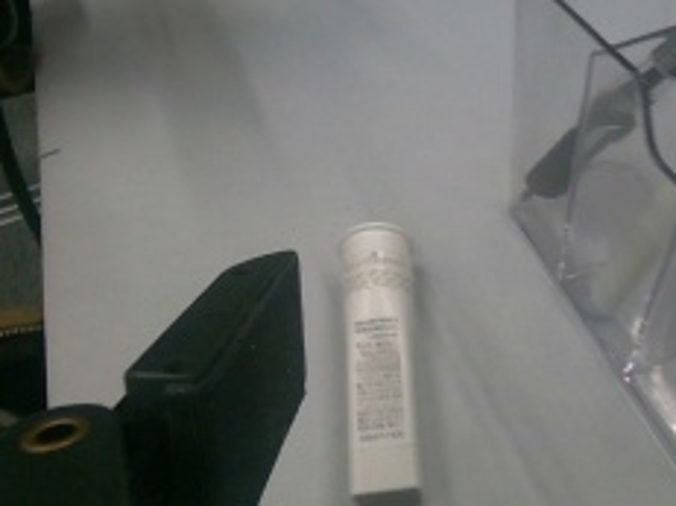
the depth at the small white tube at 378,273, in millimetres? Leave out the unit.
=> 204
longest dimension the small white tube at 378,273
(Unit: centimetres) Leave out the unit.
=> 9
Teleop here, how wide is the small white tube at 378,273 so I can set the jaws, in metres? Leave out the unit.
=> 0.02
